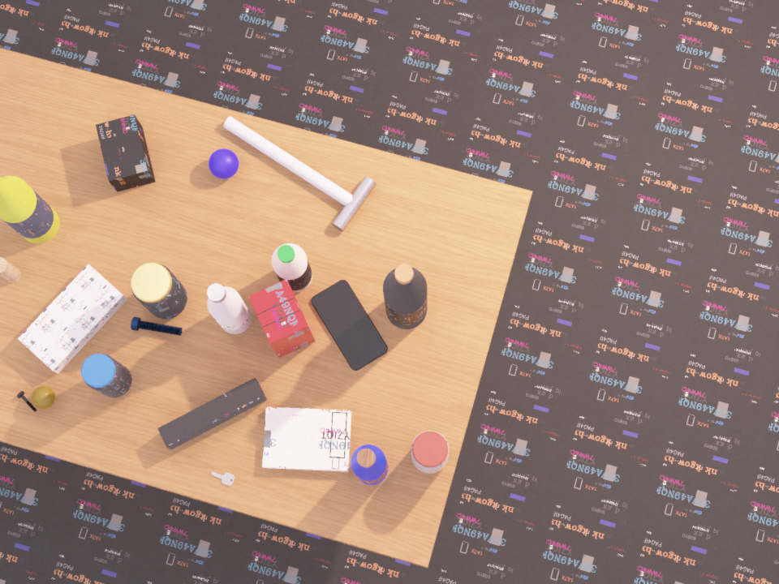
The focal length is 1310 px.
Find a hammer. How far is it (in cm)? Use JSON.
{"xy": [307, 173], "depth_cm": 244.8}
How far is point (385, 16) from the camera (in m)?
3.192
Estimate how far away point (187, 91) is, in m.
3.165
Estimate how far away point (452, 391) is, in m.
2.382
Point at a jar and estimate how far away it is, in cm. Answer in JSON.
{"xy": [158, 290], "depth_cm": 227.9}
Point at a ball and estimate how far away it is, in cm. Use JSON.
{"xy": [43, 397], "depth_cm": 235.8}
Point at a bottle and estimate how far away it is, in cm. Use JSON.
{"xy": [228, 309], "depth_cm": 225.5}
